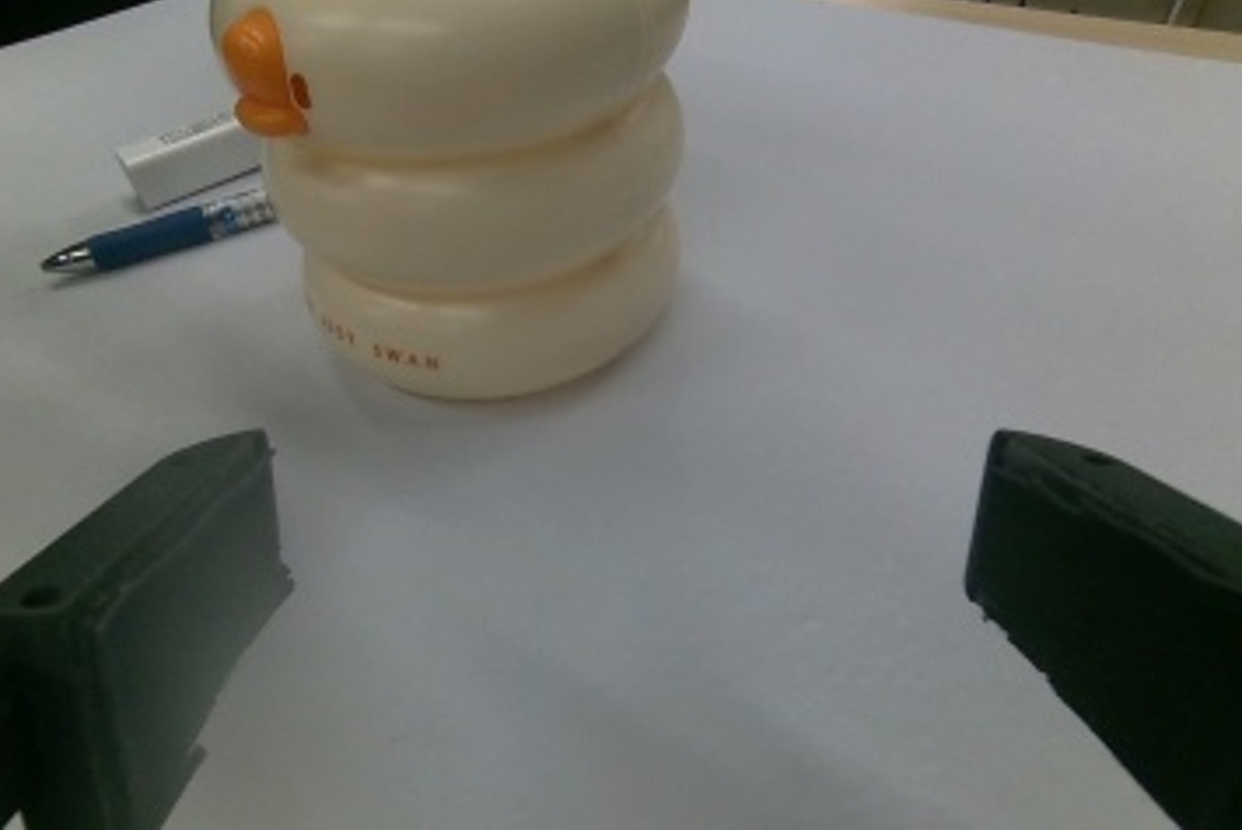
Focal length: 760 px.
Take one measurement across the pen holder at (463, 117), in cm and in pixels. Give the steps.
Real span ~ 8.9 cm
Opposite edges: (271, 194), (666, 194)
Span in the image = 666 - 271 = 395 px
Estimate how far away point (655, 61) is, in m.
0.154
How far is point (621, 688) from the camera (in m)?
0.137
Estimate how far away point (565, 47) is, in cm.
13.5
